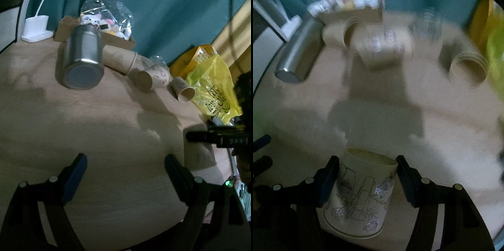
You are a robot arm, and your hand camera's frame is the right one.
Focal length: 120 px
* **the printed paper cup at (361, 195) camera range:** 85 mm.
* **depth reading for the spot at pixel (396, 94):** 186 mm.
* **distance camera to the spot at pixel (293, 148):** 178 mm.
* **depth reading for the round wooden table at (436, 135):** 166 mm.
